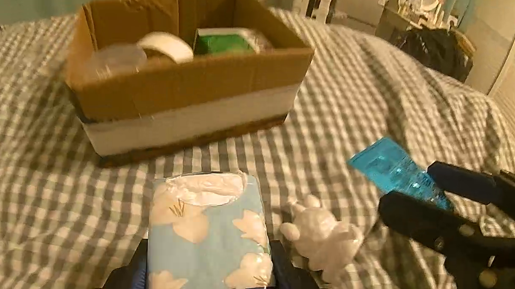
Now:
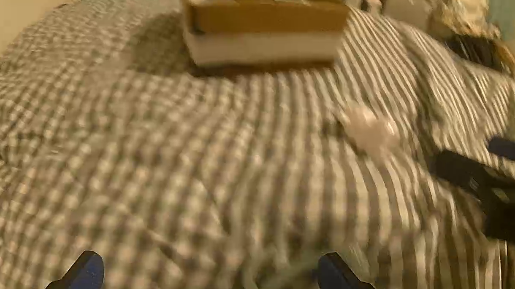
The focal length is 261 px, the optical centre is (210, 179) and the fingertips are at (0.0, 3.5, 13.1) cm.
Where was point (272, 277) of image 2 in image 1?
out of view
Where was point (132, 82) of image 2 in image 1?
[24, 188]
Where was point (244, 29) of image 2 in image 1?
[157, 107]
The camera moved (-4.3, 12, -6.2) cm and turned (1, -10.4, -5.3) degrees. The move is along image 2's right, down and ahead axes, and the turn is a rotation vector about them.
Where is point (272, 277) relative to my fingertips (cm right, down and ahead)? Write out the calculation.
Match in image 1: out of view, so can't triangulate
Estimated depth ~ 15.4 cm
Right of the camera ~ 4.0 cm
Down from the camera ~ 6.3 cm
From the fingertips = (right, down, depth) - fingertips = (4.0, 6.3, 15.4) - (0.0, 3.5, 13.1) = (4.0, 2.8, 2.3) cm
Would closing now pinch that exact spot? no
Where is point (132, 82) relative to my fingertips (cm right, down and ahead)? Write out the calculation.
Match in image 1: (24, 188)
Lens distortion: too large to triangulate
Estimated depth ~ 30.0 cm
Right of the camera ~ -9.7 cm
Down from the camera ~ -12.2 cm
From the fingertips = (right, down, depth) - fingertips = (-9.7, -12.2, 30.0) - (0.0, 3.5, 13.1) = (-9.7, -15.7, 16.9) cm
Would closing now pinch that exact spot? no
